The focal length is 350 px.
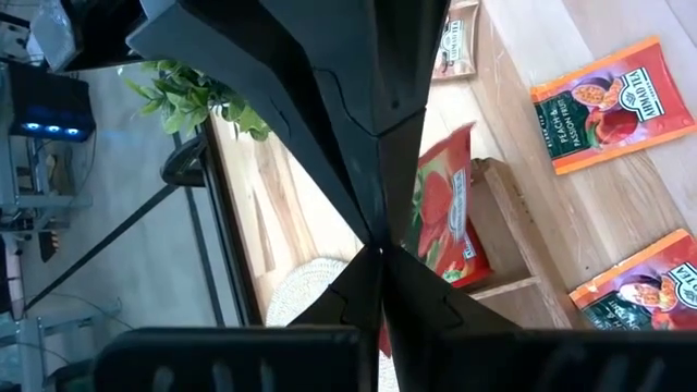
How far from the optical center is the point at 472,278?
10.06 inches

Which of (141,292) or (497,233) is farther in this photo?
(141,292)

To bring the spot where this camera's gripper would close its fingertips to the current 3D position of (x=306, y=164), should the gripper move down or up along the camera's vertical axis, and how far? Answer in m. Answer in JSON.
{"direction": "up", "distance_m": 0.028}

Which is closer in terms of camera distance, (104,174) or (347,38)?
(347,38)

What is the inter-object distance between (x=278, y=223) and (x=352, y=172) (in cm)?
34.5

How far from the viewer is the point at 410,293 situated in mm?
74

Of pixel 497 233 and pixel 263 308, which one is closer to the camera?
pixel 497 233

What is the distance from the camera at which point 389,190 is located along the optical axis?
0.089 m

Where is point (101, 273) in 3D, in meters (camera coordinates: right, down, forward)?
(-2.094, 0.623, 2.943)

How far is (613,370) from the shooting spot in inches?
1.41

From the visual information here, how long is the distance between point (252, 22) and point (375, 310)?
6.7 centimetres

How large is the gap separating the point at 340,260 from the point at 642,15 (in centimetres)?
30.0

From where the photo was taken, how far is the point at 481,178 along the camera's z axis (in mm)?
241

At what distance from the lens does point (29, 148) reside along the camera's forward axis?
3.138 m

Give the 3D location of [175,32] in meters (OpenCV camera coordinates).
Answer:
(-0.038, -0.036, 0.075)

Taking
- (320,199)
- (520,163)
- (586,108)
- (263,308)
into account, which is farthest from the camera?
(263,308)

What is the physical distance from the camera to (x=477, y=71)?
0.282m

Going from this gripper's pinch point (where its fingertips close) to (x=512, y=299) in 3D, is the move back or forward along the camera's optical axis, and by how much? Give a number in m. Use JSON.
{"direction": "forward", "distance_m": 0.152}

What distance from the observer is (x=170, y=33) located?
2.99 inches

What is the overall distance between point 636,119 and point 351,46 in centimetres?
23.7

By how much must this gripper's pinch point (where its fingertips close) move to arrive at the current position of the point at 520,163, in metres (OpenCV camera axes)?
(0.117, -0.046, 0.154)

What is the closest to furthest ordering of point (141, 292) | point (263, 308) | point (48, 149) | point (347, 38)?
point (347, 38) < point (263, 308) < point (141, 292) < point (48, 149)

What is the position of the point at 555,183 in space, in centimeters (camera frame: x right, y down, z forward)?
(14.6, -1.2, 24.9)

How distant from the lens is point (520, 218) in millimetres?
231

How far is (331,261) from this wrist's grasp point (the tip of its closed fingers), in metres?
0.257

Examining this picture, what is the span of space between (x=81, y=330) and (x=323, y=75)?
11.563 ft

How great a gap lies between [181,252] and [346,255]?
213.8cm
